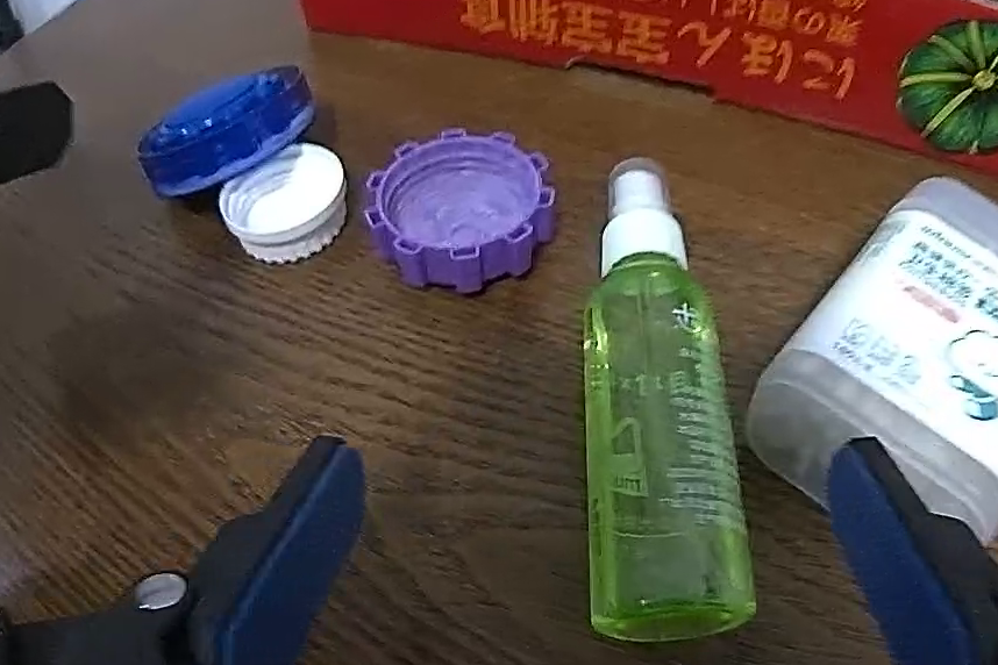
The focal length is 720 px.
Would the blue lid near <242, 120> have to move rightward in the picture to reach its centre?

yes

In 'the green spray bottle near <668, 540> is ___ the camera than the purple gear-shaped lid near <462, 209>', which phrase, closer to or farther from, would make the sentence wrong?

farther from

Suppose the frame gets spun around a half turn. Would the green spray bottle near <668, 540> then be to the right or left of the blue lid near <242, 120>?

left

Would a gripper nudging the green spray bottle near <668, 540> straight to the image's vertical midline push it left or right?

left

